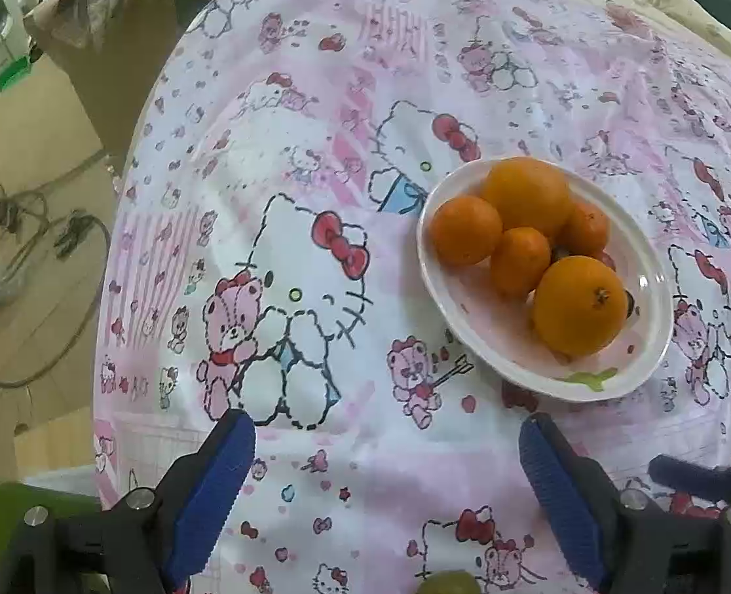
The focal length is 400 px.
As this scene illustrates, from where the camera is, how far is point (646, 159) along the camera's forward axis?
13.02 inches

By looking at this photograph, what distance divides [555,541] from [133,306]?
0.31m

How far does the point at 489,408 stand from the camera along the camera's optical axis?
0.712ft

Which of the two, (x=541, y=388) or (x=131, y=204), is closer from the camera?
(x=541, y=388)

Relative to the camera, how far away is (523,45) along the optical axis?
410 millimetres

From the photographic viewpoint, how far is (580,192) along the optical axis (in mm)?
290

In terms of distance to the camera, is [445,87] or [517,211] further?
[445,87]

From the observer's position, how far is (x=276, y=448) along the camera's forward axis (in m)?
0.18

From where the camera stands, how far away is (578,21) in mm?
476

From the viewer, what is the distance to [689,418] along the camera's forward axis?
8.25 inches

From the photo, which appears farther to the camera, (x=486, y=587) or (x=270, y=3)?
(x=270, y=3)

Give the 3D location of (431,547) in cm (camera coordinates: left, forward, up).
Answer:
(-3.2, 17.5, -12.7)

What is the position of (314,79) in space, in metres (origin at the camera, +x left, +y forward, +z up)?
(0.046, 0.317, 0.191)

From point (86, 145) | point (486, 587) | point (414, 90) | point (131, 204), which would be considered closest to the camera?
point (486, 587)

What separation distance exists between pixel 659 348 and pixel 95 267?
103.5 cm

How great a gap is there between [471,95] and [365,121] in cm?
12.3

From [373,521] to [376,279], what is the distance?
0.14m

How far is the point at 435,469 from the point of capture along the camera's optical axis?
19.5cm

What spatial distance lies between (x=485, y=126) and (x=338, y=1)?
0.23m

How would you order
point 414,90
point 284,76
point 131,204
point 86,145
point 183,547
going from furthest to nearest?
point 86,145
point 414,90
point 284,76
point 131,204
point 183,547

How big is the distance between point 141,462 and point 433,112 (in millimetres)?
348

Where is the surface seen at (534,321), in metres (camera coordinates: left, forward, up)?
(-0.104, 0.233, -0.014)

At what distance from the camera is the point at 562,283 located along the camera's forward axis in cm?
21.4
